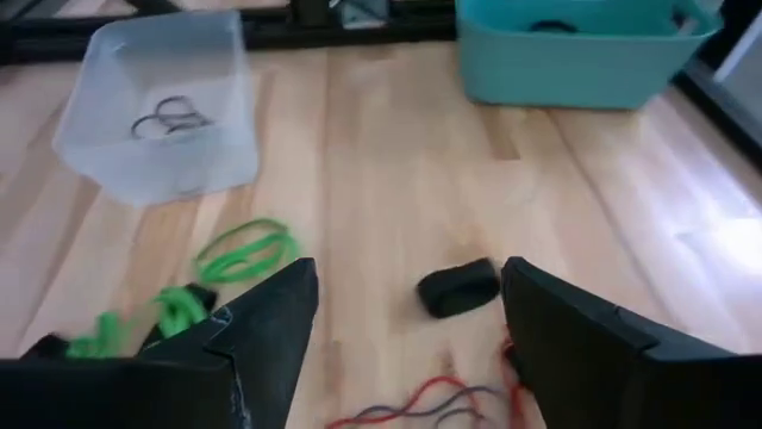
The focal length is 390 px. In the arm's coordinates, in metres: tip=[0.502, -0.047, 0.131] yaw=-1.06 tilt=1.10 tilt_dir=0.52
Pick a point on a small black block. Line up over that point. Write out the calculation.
Small black block: at (458, 286)
Spot straight below the gripper: (405, 411)
Error right in the picture ~ 0.034 m
Error up in the picture ~ 0.065 m
Picture right, in the arm's axes = (cos(yaw), sin(yaw)) = (cos(-1.06), sin(-1.06)) = (0.489, -0.872)
Picture up, in the arm's axes = (-sin(yaw), cos(yaw)) = (0.872, 0.489)
Move = error right * picture right + error up * picture up = 0.034 * (0.489, -0.872) + 0.065 * (0.872, 0.489) = (0.073, 0.002) m
Target = tip + move = (0.502, -0.047) + (0.073, 0.002) = (0.575, -0.045) m
Length of the move = sqrt(0.073**2 + 0.002**2) = 0.073 m
Lined up before moving (within 0.02 m)? 0.073 >= 0.02, so no
